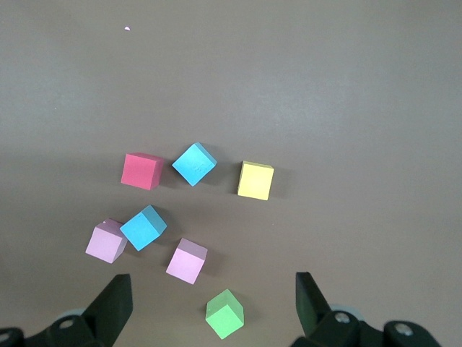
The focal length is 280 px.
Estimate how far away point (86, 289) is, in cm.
64.8
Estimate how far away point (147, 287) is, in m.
0.644
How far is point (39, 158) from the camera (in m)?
0.603
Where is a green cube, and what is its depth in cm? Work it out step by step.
Location: (224, 313)
Endpoints: (213, 298), (236, 330)
Size in the image = sqrt((236 - 213)^2 + (330 - 298)^2) = 39 px
Actual size: about 8.2 cm
Depth = focal length * actual size / size in the image = 280 * 8.2 / 39 = 58.9 cm
